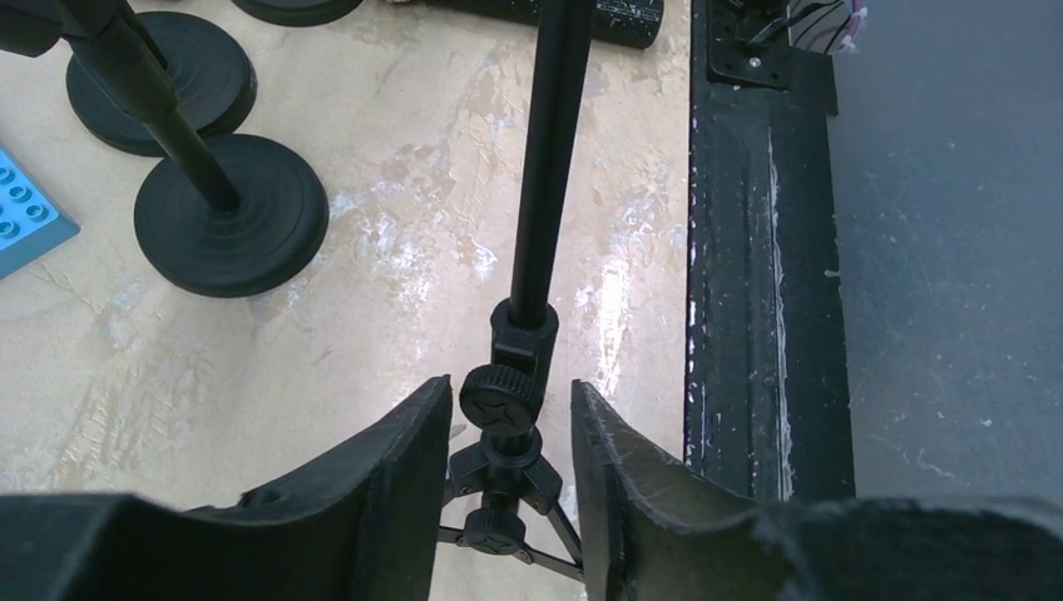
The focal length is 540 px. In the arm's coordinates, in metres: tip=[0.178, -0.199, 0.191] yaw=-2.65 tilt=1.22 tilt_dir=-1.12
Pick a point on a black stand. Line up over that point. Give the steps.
Black stand: pixel (499, 468)
Where the gripper would land: (510, 393)
Offset right in the image ~ 0.000 m
Offset up in the image ~ -0.017 m
Image right, in the arm's axes = (cos(yaw), sin(yaw)) = (cos(-2.65), sin(-2.65)) = (-0.882, -0.472)
Image up, in the arm's axes = (-sin(yaw), cos(yaw)) = (0.472, -0.882)
Move = offset right * image right + offset up * image up = 0.000 * (-0.882, -0.472) + (-0.017) * (0.472, -0.882) = (-0.008, 0.015) m
New position = tip + move = (0.178, -0.199) + (-0.008, 0.015) = (0.170, -0.184) m
Distance to move = sqrt((-0.008)**2 + 0.015**2) = 0.017 m
Lined up before the move (within 0.02 m)? 0.017 < 0.02, so yes
